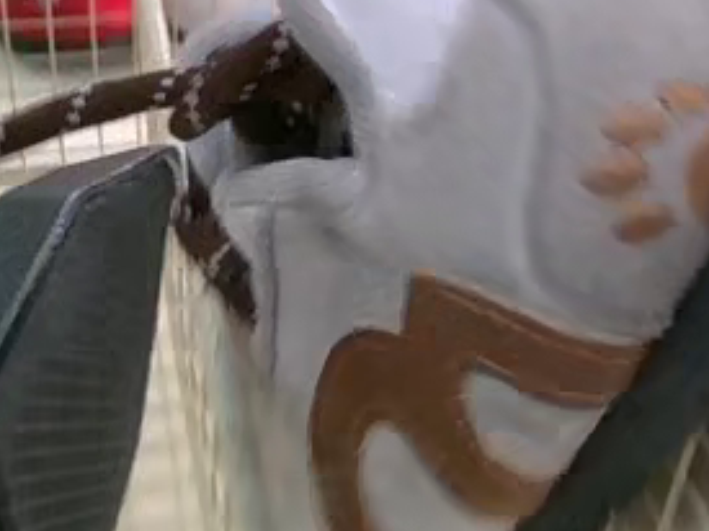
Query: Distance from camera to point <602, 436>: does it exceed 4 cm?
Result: Yes
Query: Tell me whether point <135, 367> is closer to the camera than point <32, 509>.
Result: No
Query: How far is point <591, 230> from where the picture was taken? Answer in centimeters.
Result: 9.6
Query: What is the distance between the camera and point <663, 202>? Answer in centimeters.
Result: 9.4
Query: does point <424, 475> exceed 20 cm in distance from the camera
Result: No
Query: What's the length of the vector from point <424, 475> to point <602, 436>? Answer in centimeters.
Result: 2.1
